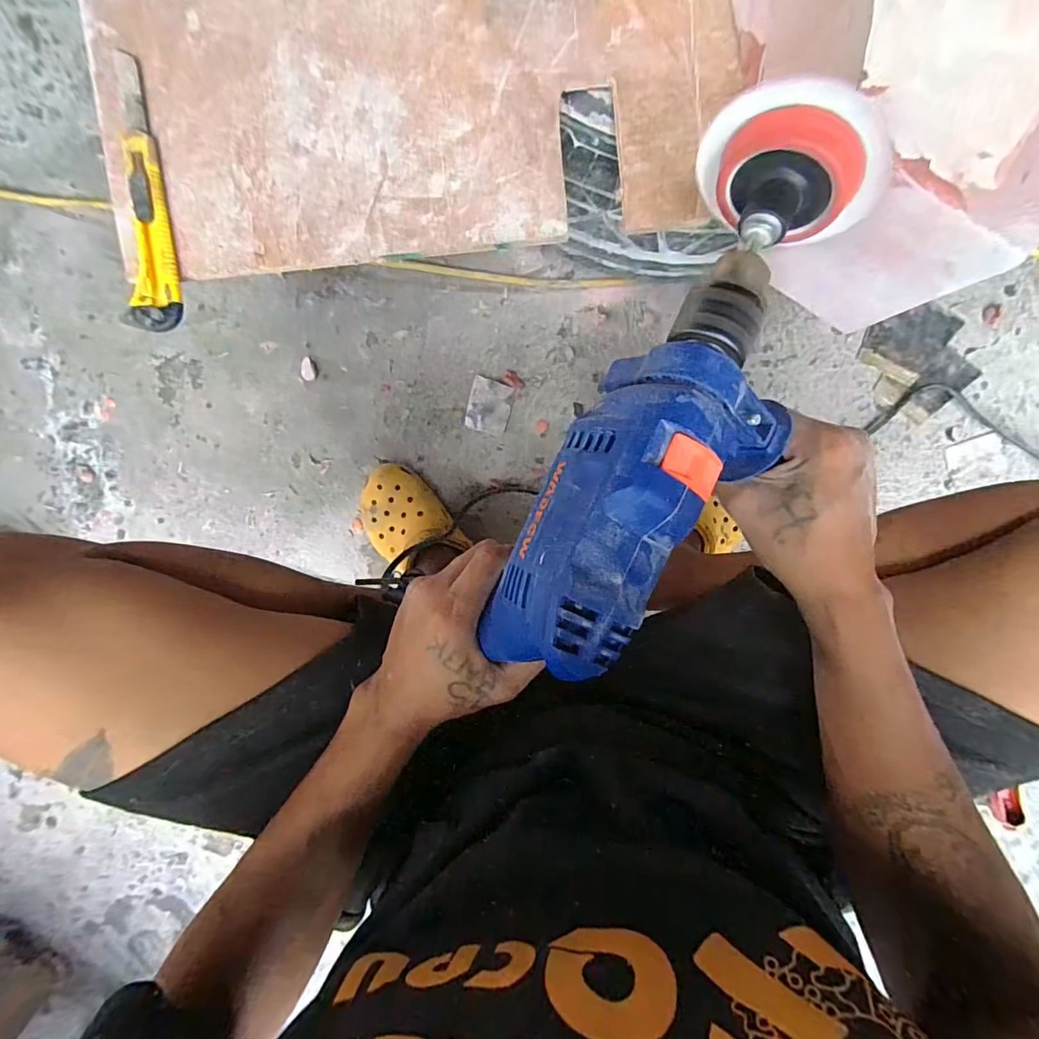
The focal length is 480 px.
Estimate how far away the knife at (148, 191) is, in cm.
37.3
